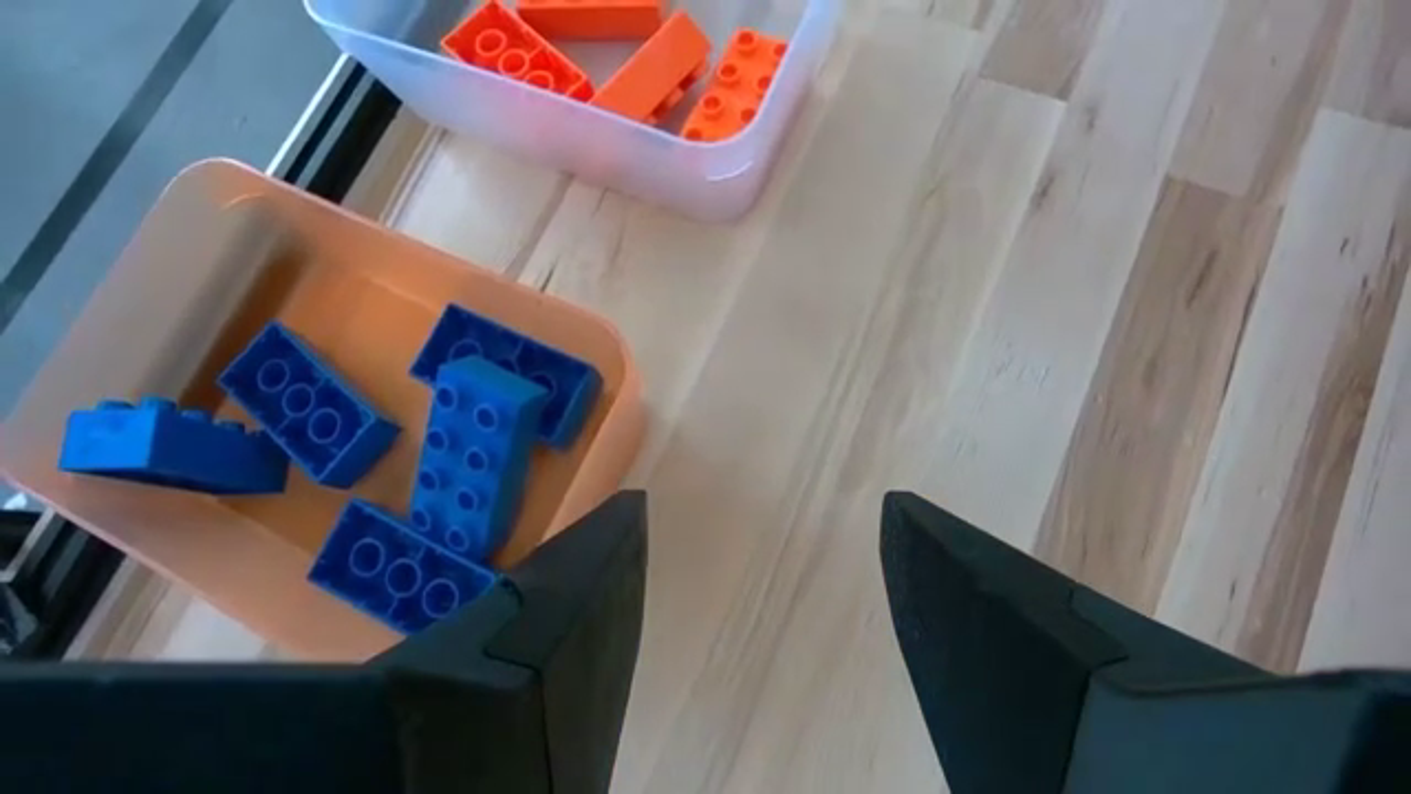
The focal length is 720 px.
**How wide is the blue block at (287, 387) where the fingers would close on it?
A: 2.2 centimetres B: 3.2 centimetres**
B

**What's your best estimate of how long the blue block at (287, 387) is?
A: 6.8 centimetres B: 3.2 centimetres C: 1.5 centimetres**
A

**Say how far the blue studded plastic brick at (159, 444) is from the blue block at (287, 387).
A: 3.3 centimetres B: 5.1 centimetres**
B

